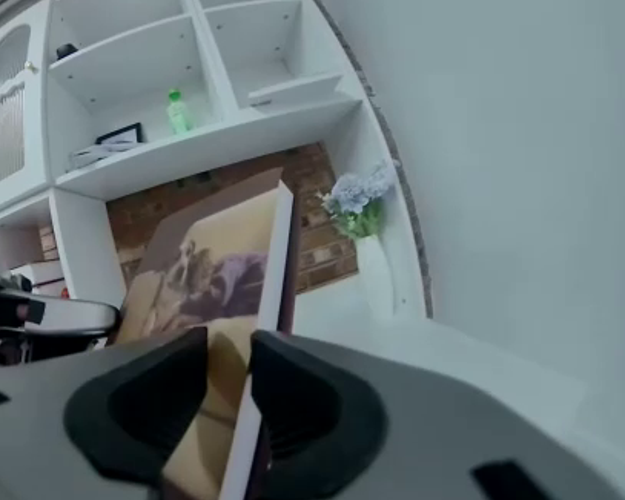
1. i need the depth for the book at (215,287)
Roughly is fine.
12 centimetres.
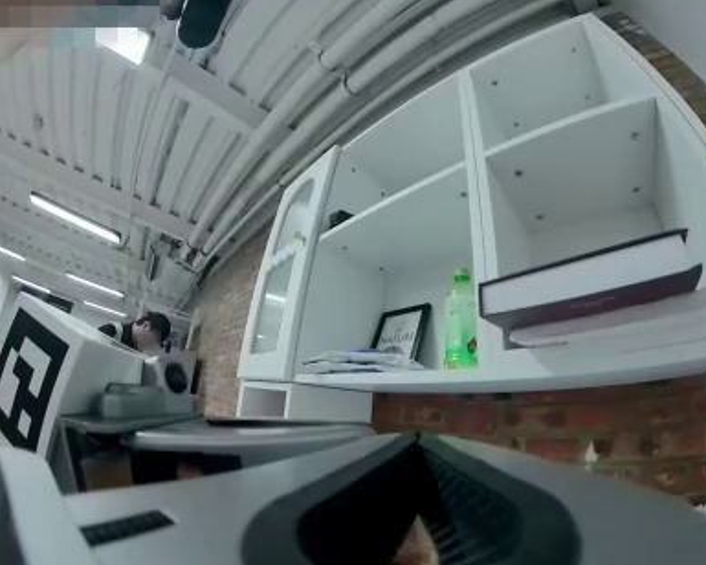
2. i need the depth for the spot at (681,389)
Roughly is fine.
23 centimetres.
